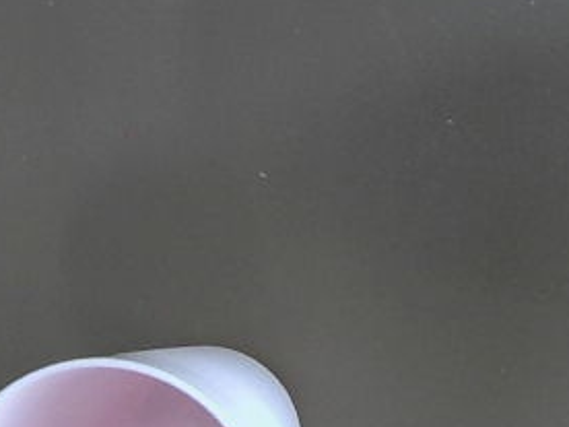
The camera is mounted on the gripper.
viewer distance to the spot at (79, 271):
12.0 inches
the spot at (192, 289) distance to camera:
11.7 inches
measured depth of the spot at (205, 69):
11.6 inches
depth reading for the spot at (423, 17):
11.0 inches
